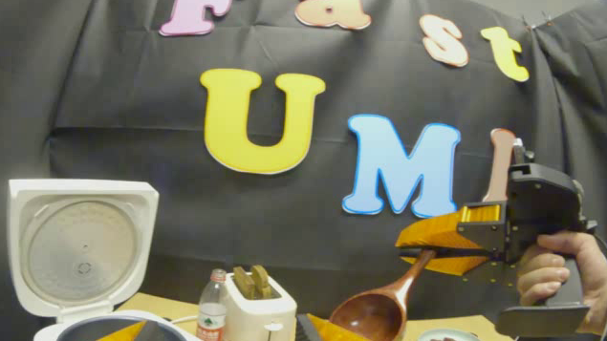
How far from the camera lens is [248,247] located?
83.0 cm

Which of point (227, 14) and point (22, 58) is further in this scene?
point (227, 14)

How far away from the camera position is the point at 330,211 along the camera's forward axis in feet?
2.840

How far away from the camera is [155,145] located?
0.799 m

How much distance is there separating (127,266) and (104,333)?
0.501ft

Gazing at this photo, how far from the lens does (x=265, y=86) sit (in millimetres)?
866

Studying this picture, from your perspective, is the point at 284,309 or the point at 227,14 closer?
the point at 284,309

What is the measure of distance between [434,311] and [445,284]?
0.127 m

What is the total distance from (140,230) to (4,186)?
20.49 inches

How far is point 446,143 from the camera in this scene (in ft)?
2.963

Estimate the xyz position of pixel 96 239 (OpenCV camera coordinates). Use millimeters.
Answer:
(-317, 120, 382)

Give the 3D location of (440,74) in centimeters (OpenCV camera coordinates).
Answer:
(48.3, -36.6, 92.6)

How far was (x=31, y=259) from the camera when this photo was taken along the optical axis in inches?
10.90

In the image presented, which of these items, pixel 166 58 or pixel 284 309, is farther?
pixel 166 58

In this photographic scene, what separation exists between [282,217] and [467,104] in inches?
30.01

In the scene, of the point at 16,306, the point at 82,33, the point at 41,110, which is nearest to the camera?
the point at 16,306

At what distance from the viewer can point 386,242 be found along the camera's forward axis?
34.96 inches

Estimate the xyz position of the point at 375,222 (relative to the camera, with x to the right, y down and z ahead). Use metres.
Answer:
(0.218, 0.168, 0.883)

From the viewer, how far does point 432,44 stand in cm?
93.2

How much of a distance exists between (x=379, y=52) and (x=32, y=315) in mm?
1469

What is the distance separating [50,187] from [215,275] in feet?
1.342

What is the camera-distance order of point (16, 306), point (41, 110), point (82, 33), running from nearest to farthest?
1. point (16, 306)
2. point (41, 110)
3. point (82, 33)

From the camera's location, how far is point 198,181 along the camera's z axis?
815 mm
